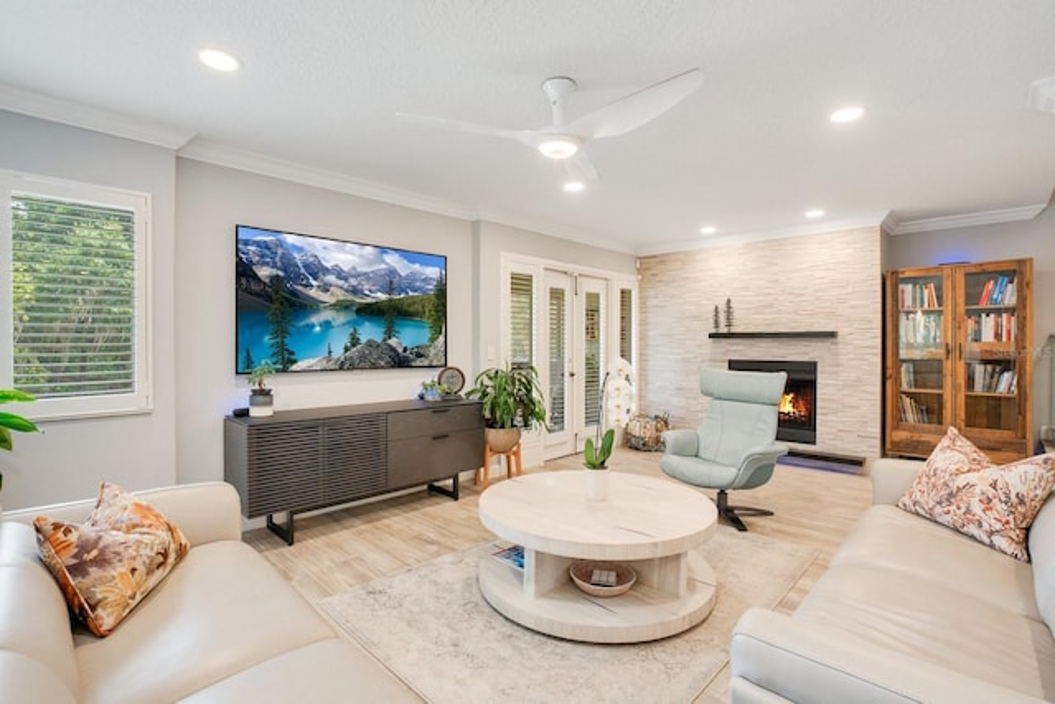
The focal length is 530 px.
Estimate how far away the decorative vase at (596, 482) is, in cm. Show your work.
Edges: (596, 468), (596, 501)
Actual size ≈ 16.7 cm
Size in pixels = 501 - 468 = 33 px
Depth = focal length × actual size / size in pixels = 530 × 16.7 / 33 = 268.2 cm
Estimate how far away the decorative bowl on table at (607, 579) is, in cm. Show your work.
Edges: (569, 574), (637, 578)
Actual size ≈ 31.4 cm
Size in pixels = √((637 - 569)² + (578 - 574)²) = 68 px
Depth = focal length × actual size / size in pixels = 530 × 31.4 / 68 = 244.7 cm
